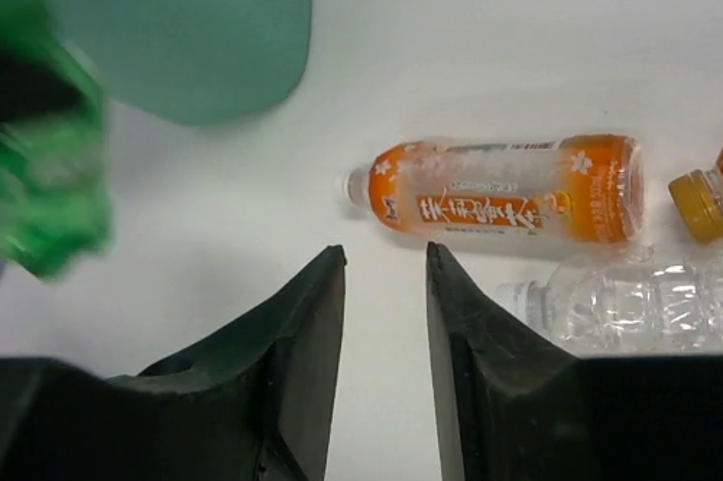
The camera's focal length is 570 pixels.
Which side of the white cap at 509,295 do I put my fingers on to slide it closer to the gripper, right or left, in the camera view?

right

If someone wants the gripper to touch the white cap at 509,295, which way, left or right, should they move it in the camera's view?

right

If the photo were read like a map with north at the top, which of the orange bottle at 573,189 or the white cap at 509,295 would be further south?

the white cap

